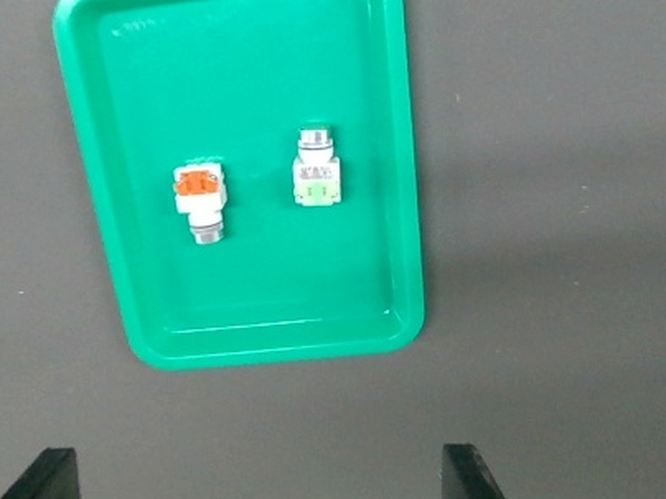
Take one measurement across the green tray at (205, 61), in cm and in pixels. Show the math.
Actual size ≈ 26.2 cm
Opposite edges: (87, 175), (412, 142)
Size in the image = sqrt((412 - 87)^2 + (175 - 142)^2) = 327 px
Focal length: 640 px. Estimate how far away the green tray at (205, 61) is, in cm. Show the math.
Depth = focal length * actual size / size in the image = 640 * 26.2 / 327 = 51.3 cm
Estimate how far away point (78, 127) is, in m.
0.509
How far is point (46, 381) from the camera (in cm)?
62.3
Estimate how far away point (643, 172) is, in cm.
52.1
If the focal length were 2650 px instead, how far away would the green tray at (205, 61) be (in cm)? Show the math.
Depth = focal length * actual size / size in the image = 2650 * 26.2 / 327 = 212.3 cm
